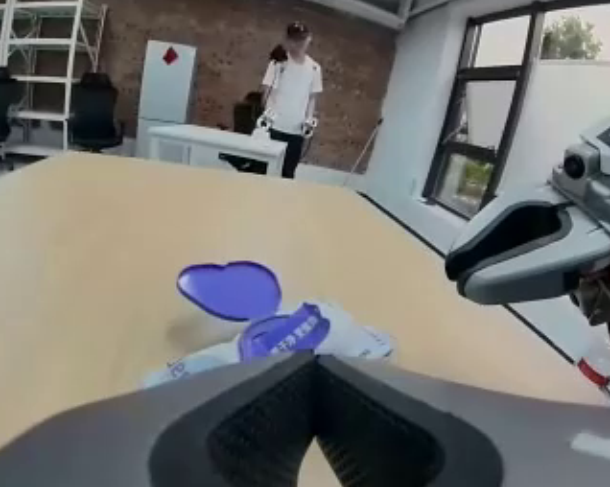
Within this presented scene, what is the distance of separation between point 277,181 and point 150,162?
41.9cm

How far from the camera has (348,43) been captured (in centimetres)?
341.1

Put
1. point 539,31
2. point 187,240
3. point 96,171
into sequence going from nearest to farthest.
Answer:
point 187,240, point 96,171, point 539,31

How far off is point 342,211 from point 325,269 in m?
0.342

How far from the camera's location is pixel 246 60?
328.9cm

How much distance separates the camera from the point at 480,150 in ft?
8.507

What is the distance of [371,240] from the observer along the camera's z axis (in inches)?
24.82

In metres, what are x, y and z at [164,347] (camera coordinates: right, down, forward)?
(-0.138, 0.104, 0.265)

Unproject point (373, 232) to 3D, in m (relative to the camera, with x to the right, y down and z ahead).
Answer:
(0.163, -0.024, 0.683)

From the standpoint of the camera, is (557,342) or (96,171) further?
(557,342)

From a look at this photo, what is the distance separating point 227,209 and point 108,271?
0.317m

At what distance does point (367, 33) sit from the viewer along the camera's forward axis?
3.389 metres

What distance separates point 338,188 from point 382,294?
67.0cm

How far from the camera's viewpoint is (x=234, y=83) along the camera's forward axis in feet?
11.151

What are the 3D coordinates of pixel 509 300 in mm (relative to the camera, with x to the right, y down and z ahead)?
(120, 36, 150)

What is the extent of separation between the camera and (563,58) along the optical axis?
1.643 m

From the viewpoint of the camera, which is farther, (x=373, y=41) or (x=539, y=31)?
(x=373, y=41)

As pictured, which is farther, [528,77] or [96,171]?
[528,77]

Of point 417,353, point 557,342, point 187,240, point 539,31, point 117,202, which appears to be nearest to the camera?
point 417,353

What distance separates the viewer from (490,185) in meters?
2.402

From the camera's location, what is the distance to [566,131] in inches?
66.90

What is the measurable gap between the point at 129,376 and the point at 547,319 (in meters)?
2.293

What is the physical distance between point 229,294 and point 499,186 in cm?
288.0
